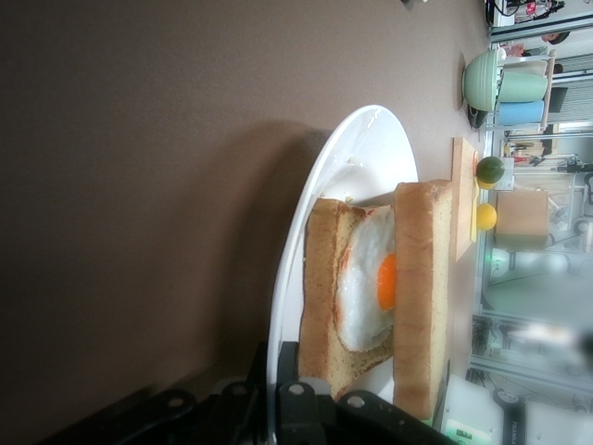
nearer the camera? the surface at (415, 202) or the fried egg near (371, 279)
The surface at (415, 202)
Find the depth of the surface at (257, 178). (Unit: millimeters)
159 mm
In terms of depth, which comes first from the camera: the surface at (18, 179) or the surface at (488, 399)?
The surface at (18, 179)
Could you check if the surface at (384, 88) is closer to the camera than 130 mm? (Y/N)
N
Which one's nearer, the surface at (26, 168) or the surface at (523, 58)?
The surface at (26, 168)
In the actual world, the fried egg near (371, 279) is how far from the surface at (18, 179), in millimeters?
165 mm
